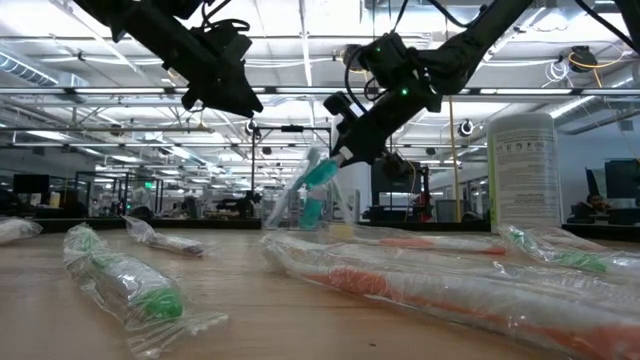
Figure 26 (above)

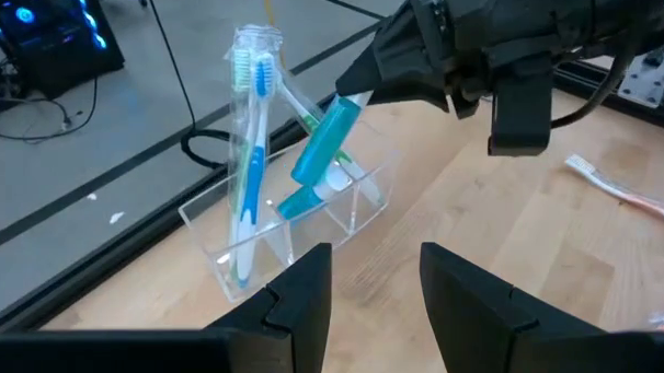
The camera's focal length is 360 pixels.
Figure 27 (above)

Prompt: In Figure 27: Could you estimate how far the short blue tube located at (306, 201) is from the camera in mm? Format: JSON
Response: {"estimate_mm": 276}

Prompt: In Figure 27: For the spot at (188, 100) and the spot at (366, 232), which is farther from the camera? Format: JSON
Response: {"estimate": "spot at (188, 100)"}

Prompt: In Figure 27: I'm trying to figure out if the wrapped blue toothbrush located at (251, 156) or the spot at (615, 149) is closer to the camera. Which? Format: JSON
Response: {"estimate": "wrapped blue toothbrush located at (251, 156)"}

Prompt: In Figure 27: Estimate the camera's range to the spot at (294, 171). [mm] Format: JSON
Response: {"estimate_mm": 269}

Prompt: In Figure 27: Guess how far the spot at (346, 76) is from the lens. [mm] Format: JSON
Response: {"estimate_mm": 245}

